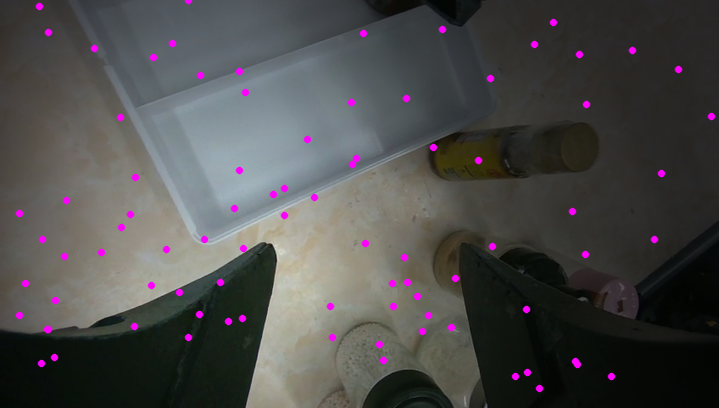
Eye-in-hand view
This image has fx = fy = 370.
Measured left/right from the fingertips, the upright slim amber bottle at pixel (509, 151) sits 9.5cm right.
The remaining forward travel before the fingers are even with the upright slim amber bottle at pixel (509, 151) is 10.2cm.
